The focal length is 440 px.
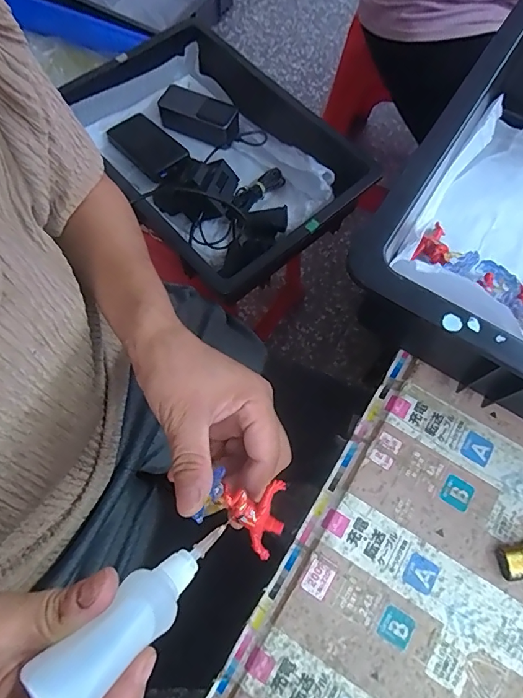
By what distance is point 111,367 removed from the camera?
1.338 feet

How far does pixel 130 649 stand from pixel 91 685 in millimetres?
17

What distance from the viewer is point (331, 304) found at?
115.7 centimetres

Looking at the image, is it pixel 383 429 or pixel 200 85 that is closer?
pixel 383 429

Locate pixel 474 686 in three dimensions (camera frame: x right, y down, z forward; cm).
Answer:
(13.0, 20.6, 27.2)

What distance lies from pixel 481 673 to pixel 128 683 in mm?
224

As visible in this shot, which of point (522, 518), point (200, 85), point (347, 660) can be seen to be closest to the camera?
point (347, 660)

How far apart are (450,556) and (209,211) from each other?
567mm

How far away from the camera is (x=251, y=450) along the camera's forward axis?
27.4 cm

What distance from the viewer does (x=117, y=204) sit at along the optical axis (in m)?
0.379

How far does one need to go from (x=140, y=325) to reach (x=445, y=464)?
9.18 inches

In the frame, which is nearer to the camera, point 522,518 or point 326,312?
point 522,518

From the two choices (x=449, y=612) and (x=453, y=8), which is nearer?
(x=449, y=612)

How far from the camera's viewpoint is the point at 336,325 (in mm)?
1143

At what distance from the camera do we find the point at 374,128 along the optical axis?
4.612 ft

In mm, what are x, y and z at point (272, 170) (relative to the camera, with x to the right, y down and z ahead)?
(18, -297, 738)

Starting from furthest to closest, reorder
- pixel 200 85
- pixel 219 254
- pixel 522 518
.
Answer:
pixel 200 85 > pixel 219 254 > pixel 522 518

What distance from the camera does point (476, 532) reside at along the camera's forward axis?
0.303 metres

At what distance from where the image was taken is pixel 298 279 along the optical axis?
1.160m

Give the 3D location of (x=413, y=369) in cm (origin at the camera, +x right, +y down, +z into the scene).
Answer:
(11.7, 1.6, 34.4)

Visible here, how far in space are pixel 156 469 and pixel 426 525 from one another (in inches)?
11.86

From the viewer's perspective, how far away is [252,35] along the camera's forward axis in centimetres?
157.4

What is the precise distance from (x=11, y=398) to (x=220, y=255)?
17.45 inches
